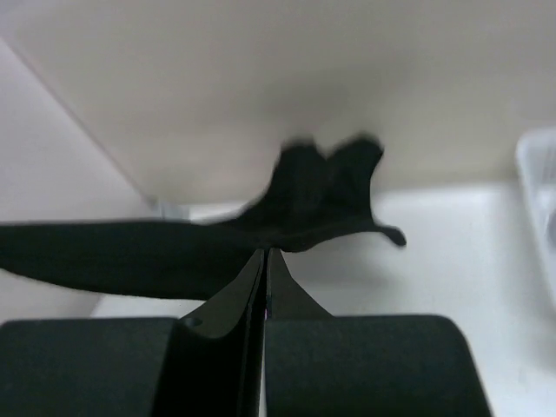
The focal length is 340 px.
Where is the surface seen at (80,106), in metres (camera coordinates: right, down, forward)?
(-0.476, -0.252, 0.809)

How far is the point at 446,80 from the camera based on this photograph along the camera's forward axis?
0.538 meters

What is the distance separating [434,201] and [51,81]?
88.5cm

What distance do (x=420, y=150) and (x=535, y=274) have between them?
281mm

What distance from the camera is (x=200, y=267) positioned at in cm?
23.1

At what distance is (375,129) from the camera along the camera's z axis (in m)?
0.644

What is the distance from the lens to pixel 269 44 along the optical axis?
1.862 ft

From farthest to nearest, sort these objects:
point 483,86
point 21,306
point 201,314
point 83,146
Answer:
point 83,146 > point 21,306 > point 483,86 > point 201,314

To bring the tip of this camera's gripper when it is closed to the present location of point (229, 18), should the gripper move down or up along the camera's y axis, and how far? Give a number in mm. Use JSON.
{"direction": "up", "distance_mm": 333}

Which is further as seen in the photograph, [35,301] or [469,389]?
[35,301]

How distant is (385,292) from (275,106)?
1.317 ft

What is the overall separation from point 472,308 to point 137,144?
0.808 meters

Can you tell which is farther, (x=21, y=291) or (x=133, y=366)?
(x=21, y=291)

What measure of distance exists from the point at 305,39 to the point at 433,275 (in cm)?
45.2

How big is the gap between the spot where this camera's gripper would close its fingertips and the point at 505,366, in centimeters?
49.2

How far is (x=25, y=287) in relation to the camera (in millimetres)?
766

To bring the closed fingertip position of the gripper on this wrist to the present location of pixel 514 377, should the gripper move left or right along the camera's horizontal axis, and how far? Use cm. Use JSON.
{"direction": "right", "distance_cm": 32.3}

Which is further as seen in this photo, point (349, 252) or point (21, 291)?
point (21, 291)

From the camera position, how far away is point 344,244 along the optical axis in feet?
2.314

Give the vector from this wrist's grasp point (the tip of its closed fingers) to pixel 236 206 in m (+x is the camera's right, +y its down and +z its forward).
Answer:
(-0.110, -0.034, 0.777)

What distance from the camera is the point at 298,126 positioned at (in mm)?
685

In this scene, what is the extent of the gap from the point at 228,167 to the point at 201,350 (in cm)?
81.3

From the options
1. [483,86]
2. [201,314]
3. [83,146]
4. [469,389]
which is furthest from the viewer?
[83,146]

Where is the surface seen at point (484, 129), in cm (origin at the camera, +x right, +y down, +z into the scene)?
(35.5, -14.3, 58.6)

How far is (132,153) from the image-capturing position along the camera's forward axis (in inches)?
35.23

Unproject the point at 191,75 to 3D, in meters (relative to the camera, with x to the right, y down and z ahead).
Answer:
(-0.170, -0.263, 0.656)

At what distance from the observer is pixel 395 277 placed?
616mm
